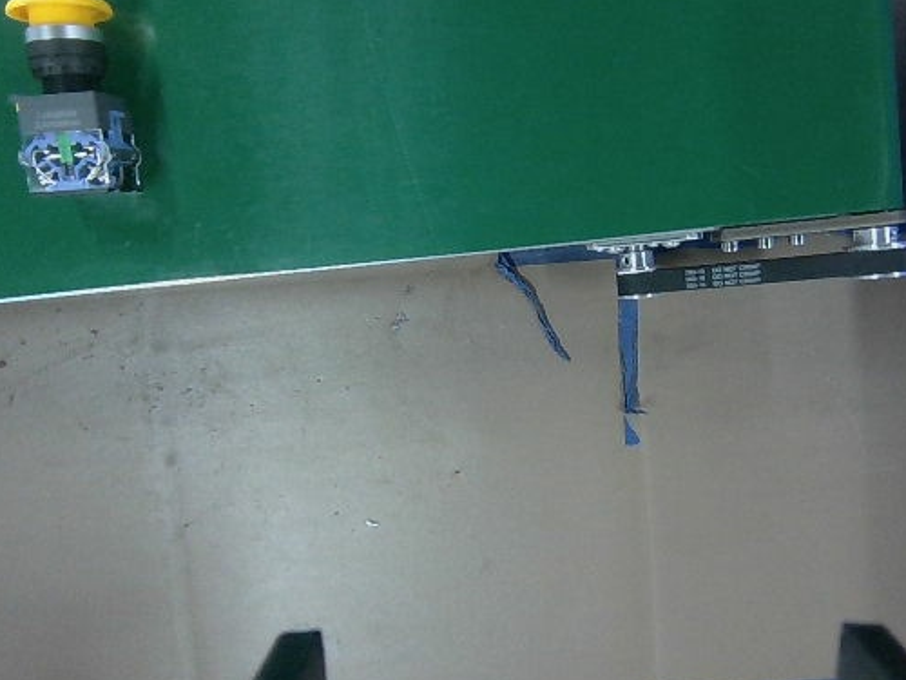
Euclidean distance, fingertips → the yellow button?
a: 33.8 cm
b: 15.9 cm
a
